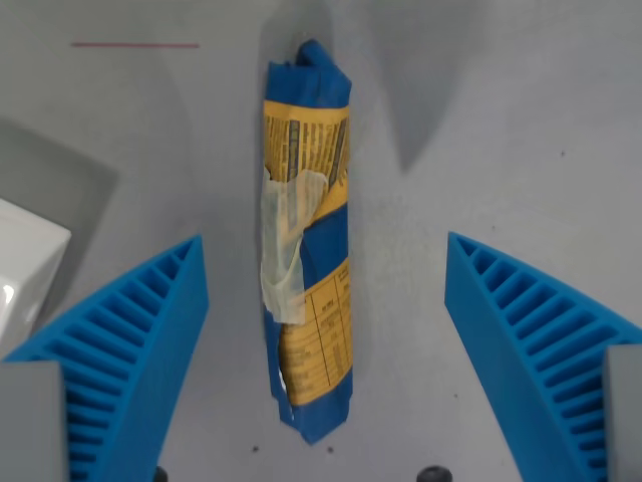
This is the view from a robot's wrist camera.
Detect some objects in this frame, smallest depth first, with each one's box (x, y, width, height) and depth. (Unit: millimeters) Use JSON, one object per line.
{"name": "blue and yellow wrapper", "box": [264, 40, 89, 404], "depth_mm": 195}
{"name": "white box", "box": [0, 199, 71, 159], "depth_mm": 225}

